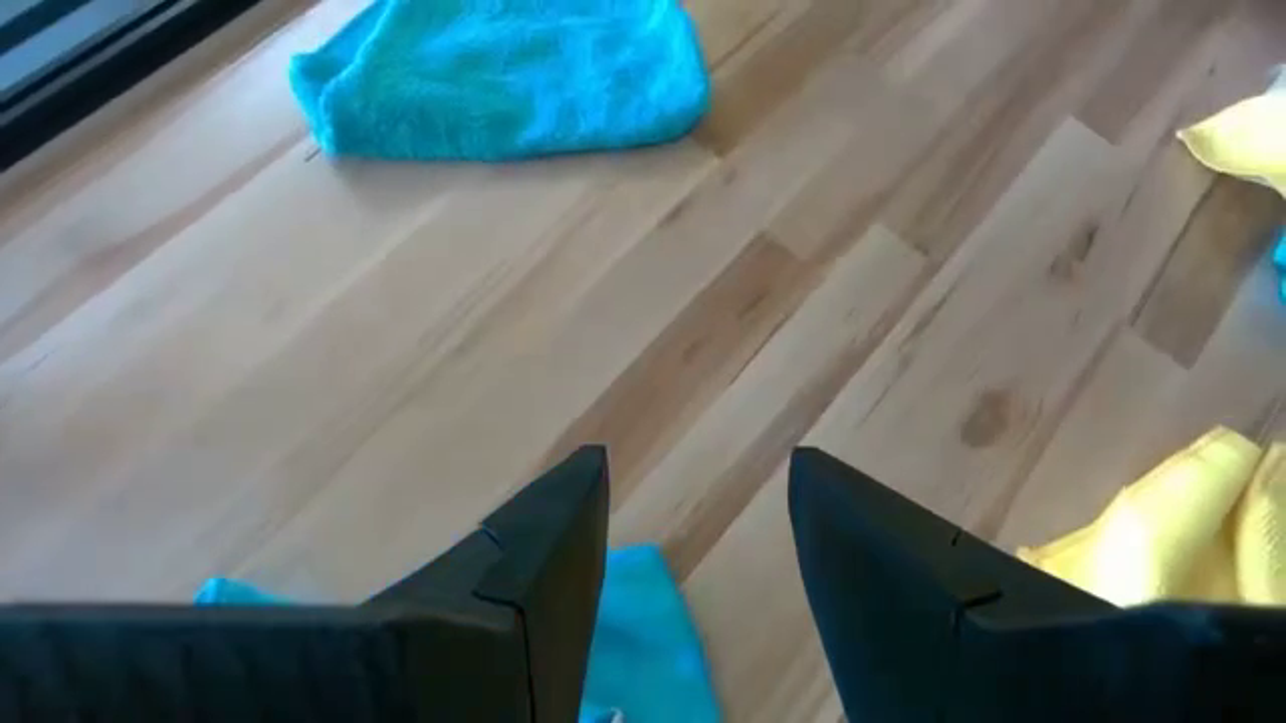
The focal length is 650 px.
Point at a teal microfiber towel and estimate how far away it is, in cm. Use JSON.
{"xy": [449, 79], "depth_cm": 35.3}
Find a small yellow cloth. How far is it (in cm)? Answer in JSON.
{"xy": [1186, 541], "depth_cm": 27.7}
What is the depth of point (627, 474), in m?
0.309
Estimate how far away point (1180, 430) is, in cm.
33.1
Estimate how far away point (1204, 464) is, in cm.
29.4
